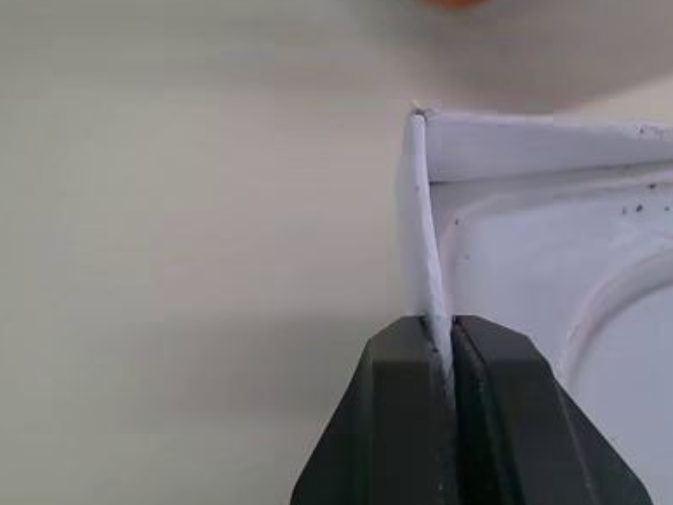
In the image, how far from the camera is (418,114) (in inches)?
4.11

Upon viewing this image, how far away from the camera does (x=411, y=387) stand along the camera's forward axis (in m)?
0.072

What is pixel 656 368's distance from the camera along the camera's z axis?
0.105m

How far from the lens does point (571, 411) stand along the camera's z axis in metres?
0.068

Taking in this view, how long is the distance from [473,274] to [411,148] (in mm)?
23

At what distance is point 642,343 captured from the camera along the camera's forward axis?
107 millimetres

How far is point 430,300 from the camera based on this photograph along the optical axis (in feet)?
0.296

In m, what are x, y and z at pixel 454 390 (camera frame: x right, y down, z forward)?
(0.014, 0.016, 0.080)

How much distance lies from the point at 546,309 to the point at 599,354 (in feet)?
0.036

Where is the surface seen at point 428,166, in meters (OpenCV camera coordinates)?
(0.015, -0.014, 0.112)

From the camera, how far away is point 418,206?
0.097m

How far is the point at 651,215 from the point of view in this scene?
0.117m

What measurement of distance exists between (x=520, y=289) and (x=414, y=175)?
0.087 ft

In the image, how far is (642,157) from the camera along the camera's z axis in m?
0.120

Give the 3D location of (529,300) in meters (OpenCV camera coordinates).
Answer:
(0.031, 0.008, 0.108)

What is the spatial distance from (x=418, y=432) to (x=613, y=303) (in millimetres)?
58
